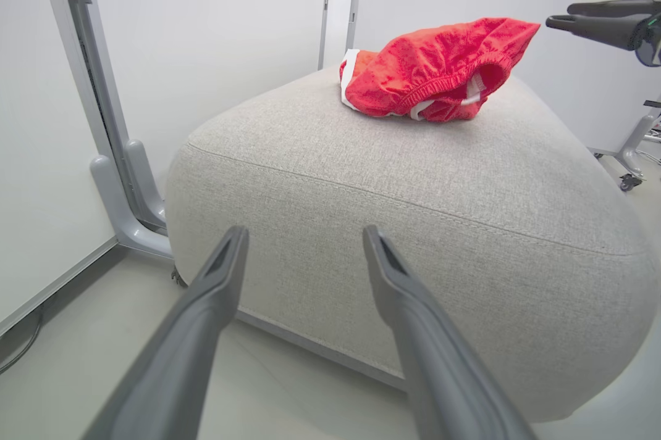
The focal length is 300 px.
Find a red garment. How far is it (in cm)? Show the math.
Location: (429, 79)
Edge pixels: (434, 28), (451, 119)
Size in the image = √((451 − 434)² + (119 − 28)²) = 93 px
True size ≈ 10.2 cm
Distance = focal length × true size ÷ size in the image = 300 × 10.2 ÷ 93 = 32.9 cm
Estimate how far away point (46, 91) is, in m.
0.41
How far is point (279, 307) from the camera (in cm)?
37.8
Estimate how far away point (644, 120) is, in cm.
107.9
